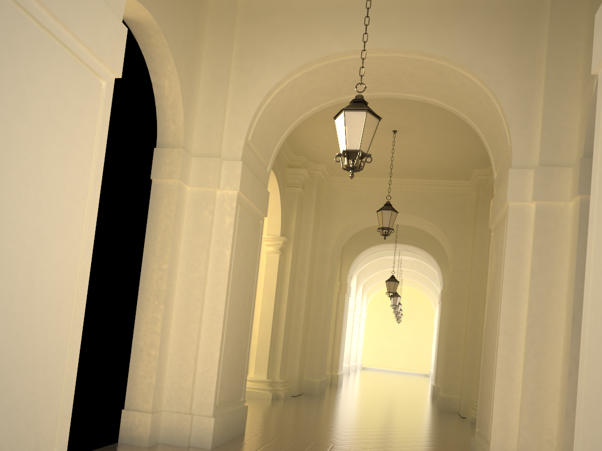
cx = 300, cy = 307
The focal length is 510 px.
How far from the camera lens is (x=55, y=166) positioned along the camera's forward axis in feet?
11.8

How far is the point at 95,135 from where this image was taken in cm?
401

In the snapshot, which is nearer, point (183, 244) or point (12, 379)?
point (12, 379)

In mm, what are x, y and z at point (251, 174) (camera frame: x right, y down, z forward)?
(-730, -1978, 7656)

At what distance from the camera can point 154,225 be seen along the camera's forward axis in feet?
23.0

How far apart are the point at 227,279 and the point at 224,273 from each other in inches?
3.6

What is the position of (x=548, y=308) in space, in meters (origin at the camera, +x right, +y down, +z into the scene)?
(2.97, 0.01, 6.18)

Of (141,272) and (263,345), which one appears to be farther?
(263,345)

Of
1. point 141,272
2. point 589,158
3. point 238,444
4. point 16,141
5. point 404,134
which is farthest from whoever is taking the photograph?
point 404,134

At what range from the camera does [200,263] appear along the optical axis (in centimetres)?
714

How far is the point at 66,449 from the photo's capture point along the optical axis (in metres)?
3.99

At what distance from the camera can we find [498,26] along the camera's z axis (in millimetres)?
6685

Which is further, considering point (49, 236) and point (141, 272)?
point (141, 272)

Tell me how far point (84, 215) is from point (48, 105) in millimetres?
816

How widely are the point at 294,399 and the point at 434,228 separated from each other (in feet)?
21.6

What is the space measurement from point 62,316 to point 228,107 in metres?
4.65

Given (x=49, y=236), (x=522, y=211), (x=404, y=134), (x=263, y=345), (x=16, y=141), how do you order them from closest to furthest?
(x=16, y=141), (x=49, y=236), (x=522, y=211), (x=404, y=134), (x=263, y=345)

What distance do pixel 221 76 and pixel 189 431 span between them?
499 centimetres

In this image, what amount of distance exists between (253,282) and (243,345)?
102 cm

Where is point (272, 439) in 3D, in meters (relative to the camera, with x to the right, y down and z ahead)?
(-0.44, 2.06, 8.02)

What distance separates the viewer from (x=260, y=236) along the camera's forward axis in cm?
847

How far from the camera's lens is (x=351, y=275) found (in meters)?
21.0

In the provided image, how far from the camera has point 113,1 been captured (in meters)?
4.09
